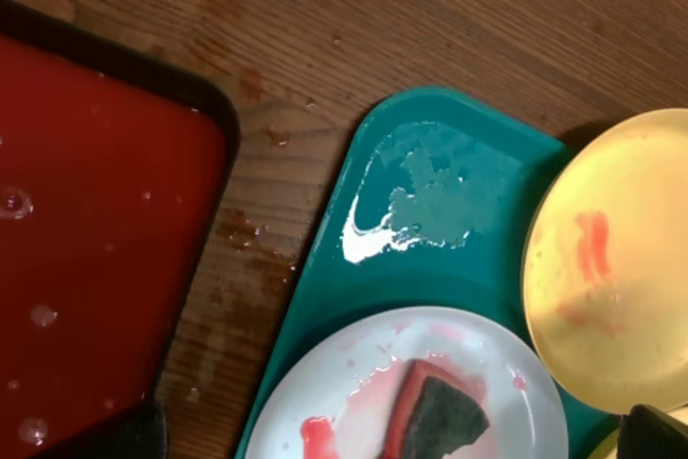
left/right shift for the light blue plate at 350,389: Left by 2.4 cm.
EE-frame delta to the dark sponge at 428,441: Right by 1.9 cm, then down by 12.3 cm, then forward by 11.0 cm.
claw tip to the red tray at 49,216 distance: 21.0 cm.
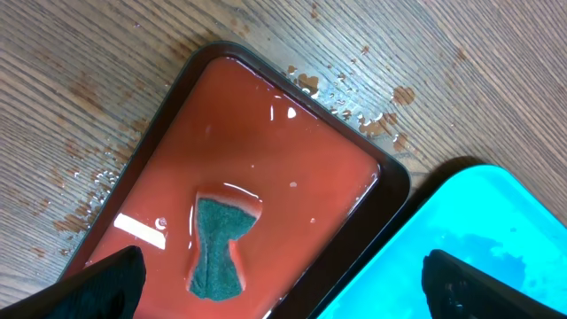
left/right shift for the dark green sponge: Left by 5.1 cm.
